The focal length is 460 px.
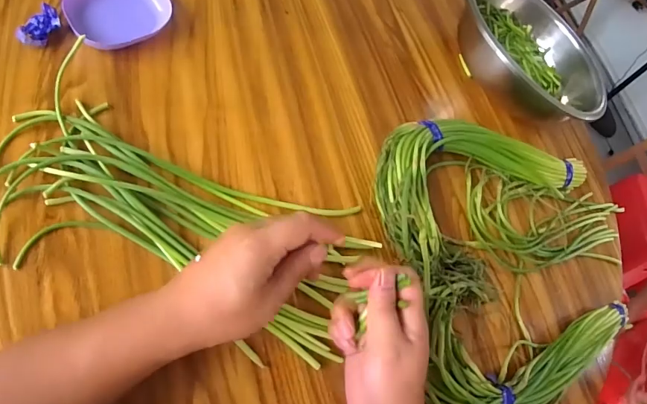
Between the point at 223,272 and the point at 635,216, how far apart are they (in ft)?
4.76

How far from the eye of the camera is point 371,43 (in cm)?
65.9

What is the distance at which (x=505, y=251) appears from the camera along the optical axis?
57.5 centimetres

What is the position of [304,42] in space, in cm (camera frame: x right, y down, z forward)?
(-2.6, -21.8, 60.1)

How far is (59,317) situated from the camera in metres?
0.34

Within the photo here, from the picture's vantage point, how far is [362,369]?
0.34 meters

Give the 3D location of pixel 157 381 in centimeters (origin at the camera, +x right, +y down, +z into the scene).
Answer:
(-14.2, 15.3, 35.2)

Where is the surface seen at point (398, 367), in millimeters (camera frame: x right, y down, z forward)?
(55, 123, 321)

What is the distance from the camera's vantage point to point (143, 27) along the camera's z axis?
19.21 inches

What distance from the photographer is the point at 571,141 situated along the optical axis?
799 mm

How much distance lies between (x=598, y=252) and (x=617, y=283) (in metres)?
0.07

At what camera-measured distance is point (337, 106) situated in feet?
1.88

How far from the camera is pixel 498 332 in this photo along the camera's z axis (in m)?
0.52

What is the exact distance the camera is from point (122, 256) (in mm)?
388

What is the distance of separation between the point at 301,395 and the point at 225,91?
0.34 m
